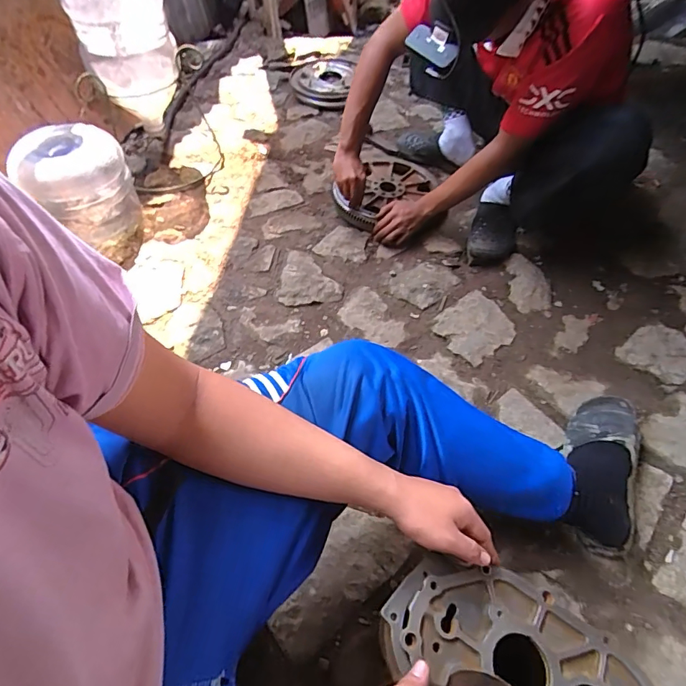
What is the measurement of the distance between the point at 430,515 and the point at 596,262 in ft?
3.188

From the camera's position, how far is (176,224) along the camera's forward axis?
127.7 centimetres

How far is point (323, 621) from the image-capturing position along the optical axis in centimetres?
74.0

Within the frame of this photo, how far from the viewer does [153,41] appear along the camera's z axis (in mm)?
1091

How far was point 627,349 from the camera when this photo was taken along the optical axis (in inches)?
40.38

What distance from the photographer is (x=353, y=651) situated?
722mm

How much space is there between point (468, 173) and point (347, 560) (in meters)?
0.896

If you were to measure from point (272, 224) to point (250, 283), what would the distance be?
224 mm

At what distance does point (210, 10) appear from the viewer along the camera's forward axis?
6.831 feet

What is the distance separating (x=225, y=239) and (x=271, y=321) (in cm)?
32.6

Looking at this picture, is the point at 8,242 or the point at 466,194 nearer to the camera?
the point at 8,242

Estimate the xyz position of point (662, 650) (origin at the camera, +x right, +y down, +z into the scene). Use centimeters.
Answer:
(48.2, 46.2, 72.6)

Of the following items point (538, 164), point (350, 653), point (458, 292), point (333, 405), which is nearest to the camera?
point (333, 405)

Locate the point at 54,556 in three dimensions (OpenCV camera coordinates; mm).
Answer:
(-174, 128, 277)

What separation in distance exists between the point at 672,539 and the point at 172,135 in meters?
1.710

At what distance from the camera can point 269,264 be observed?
1193 millimetres

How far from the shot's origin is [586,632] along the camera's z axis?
527mm

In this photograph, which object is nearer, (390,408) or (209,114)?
(390,408)

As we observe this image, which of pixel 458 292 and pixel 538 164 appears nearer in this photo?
pixel 538 164

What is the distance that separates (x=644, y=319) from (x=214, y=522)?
106.4 cm

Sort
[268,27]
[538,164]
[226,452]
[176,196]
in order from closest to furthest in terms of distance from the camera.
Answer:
[226,452]
[538,164]
[176,196]
[268,27]

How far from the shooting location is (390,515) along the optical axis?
0.505 meters

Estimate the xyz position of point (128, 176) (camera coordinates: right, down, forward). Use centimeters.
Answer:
(-58.7, -45.5, 121.3)
